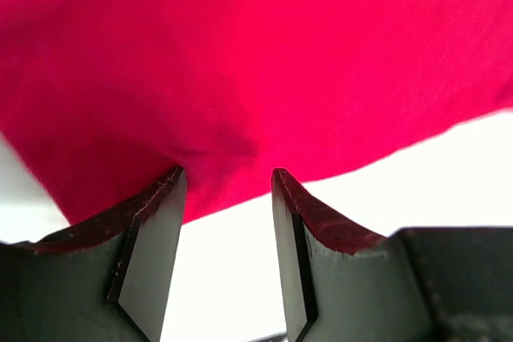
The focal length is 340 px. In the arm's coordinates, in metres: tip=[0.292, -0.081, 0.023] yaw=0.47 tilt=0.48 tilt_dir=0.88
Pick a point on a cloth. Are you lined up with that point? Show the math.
Cloth: at (234, 54)
Spot straight below the gripper: (221, 166)
Offset right in the image ≈ 0.009 m
Offset up in the image ≈ 0.050 m
Image right, in the arm's axes = (cos(yaw), sin(yaw)) = (cos(0.47), sin(0.47)) = (0.892, 0.453)
Image up, in the arm's axes = (-sin(yaw), cos(yaw)) = (-0.453, 0.892)
Move = offset right * image right + offset up * image up = 0.009 * (0.892, 0.453) + 0.050 * (-0.453, 0.892) = (-0.015, 0.049) m
Target = tip + move = (0.292, -0.081) + (-0.015, 0.049) = (0.277, -0.032) m
Length of the move = sqrt((-0.015)^2 + 0.049^2) = 0.051 m
Lined up (within 0.02 m)? 0.051 >= 0.02, so no
